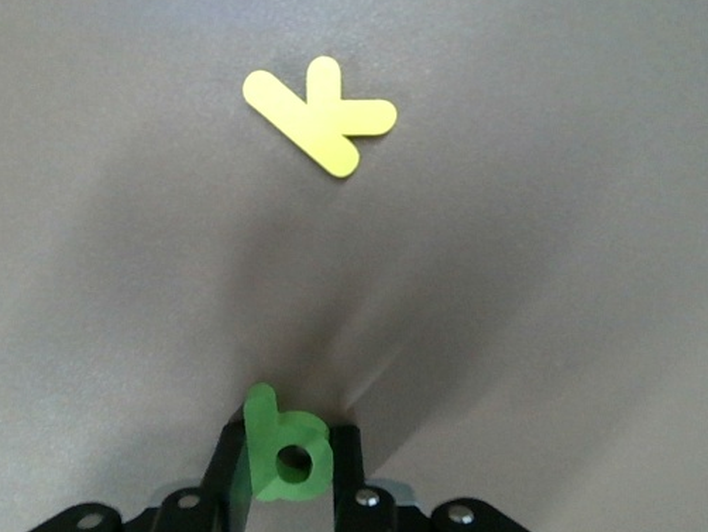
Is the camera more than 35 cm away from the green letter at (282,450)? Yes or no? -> no
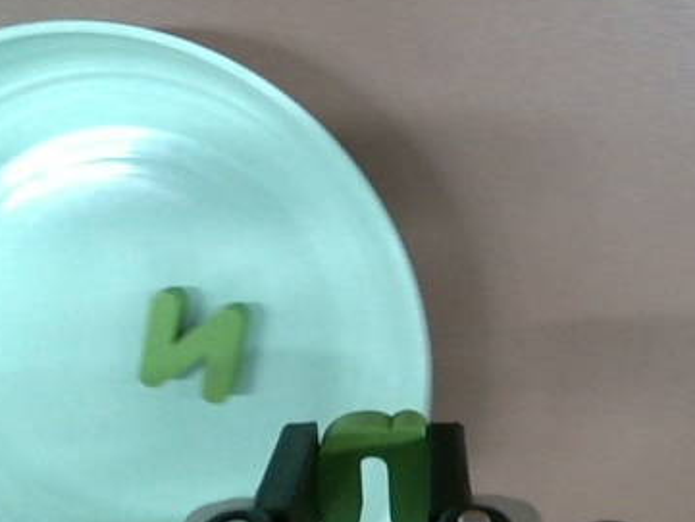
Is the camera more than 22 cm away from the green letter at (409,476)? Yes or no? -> no
